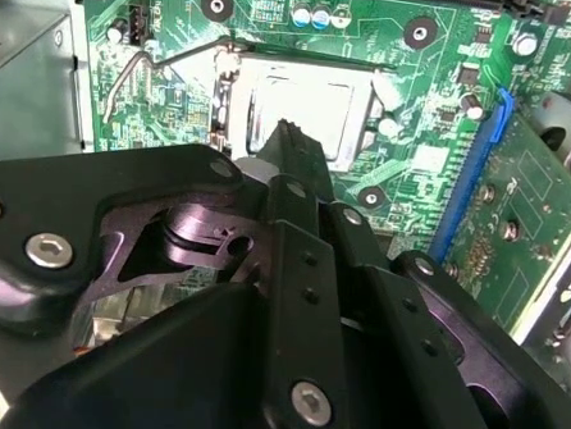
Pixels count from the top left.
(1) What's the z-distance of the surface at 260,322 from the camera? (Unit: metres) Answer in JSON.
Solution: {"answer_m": 0.081}
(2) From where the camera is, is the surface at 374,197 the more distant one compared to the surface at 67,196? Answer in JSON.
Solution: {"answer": true}
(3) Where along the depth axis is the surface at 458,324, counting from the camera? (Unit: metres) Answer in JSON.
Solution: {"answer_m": 0.113}
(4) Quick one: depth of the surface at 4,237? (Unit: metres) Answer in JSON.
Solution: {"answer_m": 0.068}
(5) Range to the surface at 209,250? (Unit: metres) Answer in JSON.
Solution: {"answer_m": 0.116}
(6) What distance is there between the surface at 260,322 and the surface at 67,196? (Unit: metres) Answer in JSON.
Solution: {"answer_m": 0.038}
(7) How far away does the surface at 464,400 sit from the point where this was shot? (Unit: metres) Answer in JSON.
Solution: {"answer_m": 0.081}
